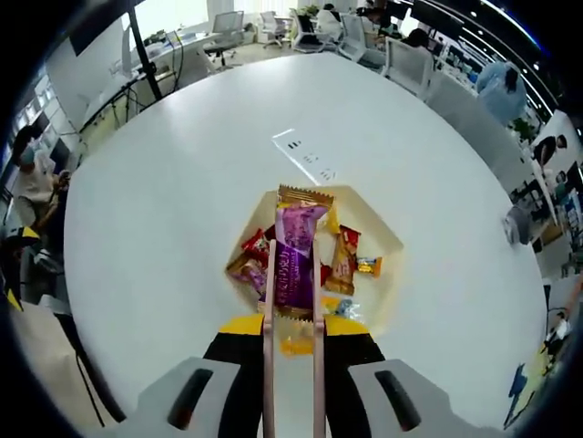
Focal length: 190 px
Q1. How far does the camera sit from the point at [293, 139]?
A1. 326 mm

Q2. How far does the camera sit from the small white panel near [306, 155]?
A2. 311 mm

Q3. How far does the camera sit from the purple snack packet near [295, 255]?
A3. 115 mm

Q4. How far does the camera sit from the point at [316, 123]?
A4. 352 mm

